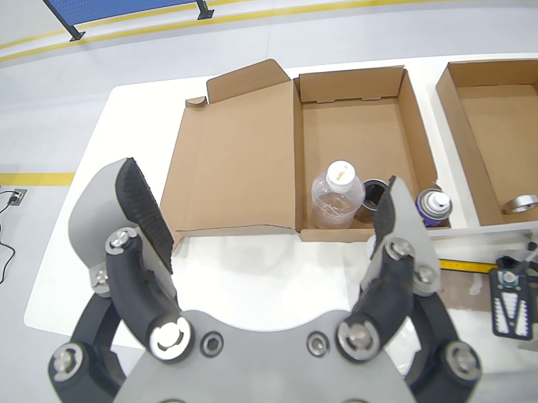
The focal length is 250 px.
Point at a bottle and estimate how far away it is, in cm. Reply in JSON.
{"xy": [337, 198], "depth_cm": 29.6}
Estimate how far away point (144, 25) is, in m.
2.328
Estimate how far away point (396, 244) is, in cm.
8.5
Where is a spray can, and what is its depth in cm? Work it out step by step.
Position in the image: (436, 206)
Edges: (427, 189), (442, 222)
Apparent span = sqrt((442 - 427)^2 + (222 - 189)^2) = 36 px
Actual span: about 4.7 cm
Depth = focal length * actual span / apparent span = 250 * 4.7 / 36 = 32.6 cm
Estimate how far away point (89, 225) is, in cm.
8.5
